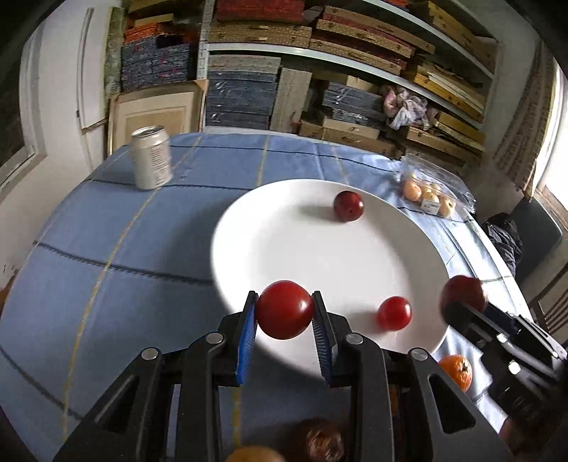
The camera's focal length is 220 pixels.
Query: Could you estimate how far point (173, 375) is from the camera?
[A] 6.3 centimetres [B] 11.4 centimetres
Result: A
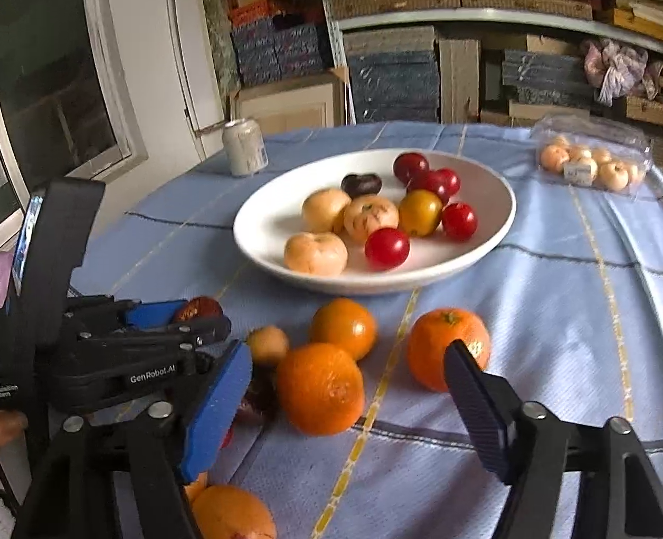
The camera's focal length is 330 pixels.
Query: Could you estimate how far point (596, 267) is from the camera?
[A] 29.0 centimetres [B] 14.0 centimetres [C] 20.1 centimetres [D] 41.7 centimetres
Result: C
